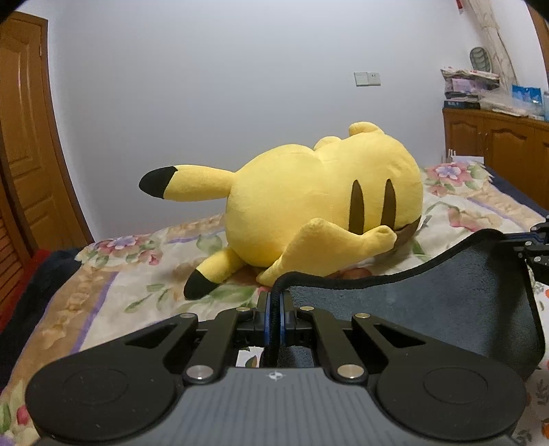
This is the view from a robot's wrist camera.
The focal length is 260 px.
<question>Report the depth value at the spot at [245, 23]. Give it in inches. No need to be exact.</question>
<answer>Depth: 41 in.</answer>
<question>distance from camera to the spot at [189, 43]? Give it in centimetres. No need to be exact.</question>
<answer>About 105 cm from the camera.</answer>
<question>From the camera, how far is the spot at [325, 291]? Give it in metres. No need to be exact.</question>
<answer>That's 0.17 m.</answer>
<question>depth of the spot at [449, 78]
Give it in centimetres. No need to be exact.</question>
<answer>It's roughly 118 cm from the lens.</answer>
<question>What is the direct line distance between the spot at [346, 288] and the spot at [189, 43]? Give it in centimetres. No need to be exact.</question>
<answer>About 151 cm, straight-line.</answer>
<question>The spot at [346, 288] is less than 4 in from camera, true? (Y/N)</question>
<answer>N.</answer>
